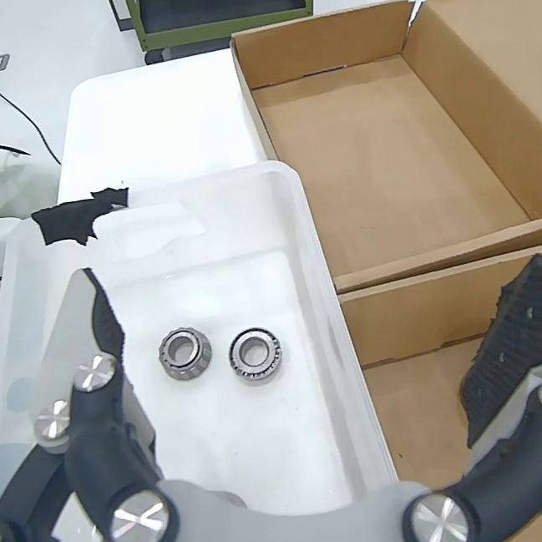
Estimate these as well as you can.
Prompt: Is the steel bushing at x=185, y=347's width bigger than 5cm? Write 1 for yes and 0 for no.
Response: 0

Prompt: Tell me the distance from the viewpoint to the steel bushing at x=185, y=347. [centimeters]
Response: 30.5cm

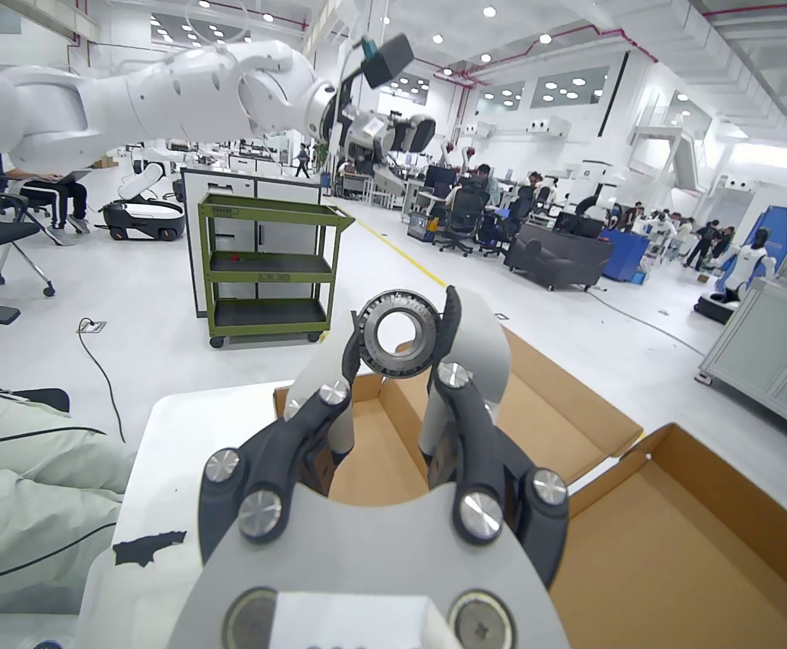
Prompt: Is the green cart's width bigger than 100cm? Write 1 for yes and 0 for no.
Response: 0

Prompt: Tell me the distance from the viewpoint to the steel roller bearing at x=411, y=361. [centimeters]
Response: 12.1cm

